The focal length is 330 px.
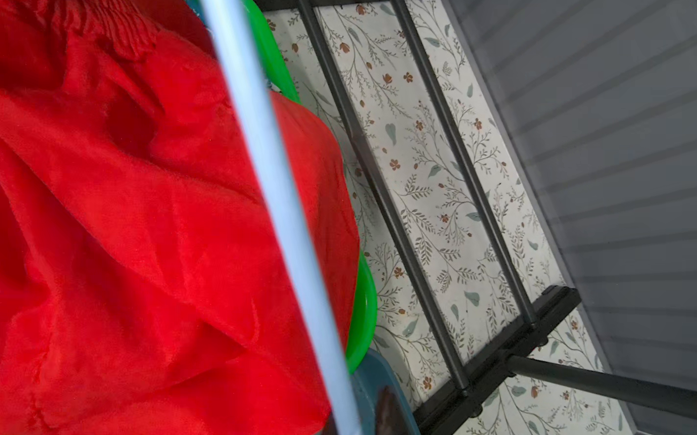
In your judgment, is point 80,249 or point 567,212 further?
point 567,212

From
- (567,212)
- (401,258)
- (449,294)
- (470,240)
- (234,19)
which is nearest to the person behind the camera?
(234,19)

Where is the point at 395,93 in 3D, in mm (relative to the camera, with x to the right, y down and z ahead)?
(72, -174, 491)

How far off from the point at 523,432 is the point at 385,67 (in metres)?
0.55

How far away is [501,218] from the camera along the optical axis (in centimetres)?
53.0

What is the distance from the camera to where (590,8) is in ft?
1.43

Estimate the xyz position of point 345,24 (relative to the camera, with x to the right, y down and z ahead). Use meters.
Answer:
(-0.003, -0.260, 0.478)

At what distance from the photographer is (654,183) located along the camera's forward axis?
44.1cm

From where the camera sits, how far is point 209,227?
0.496ft

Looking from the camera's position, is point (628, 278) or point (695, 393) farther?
point (628, 278)

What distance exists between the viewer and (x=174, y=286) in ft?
0.49

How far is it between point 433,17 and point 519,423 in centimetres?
61.6

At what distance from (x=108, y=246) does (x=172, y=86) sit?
3.05 inches

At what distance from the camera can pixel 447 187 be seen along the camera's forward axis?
49.6cm

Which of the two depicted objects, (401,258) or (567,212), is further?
(567,212)

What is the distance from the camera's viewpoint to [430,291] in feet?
1.36

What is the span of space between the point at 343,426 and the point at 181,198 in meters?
0.11

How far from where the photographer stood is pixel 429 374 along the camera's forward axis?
0.43 metres

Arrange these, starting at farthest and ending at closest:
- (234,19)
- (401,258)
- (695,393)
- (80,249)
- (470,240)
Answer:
(470,240), (401,258), (695,393), (80,249), (234,19)

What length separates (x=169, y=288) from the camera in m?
0.15

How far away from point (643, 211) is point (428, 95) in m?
0.36

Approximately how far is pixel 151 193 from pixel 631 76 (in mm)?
571

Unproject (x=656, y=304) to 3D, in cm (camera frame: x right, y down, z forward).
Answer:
(49.1, 12.9, 49.0)
